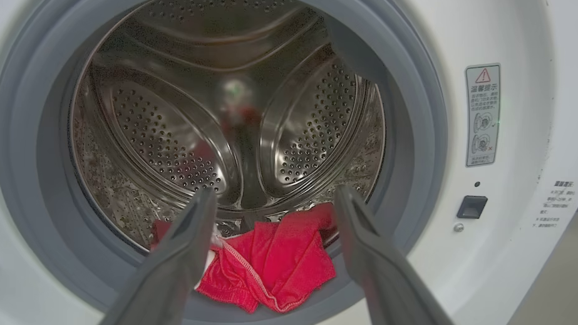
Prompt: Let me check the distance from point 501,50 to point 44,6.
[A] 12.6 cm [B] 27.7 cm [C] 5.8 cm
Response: [B]

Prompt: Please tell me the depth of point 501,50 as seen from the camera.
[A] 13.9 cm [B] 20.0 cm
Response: [B]

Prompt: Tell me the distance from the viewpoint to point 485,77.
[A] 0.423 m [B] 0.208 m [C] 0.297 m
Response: [B]

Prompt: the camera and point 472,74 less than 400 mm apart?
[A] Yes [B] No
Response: [A]

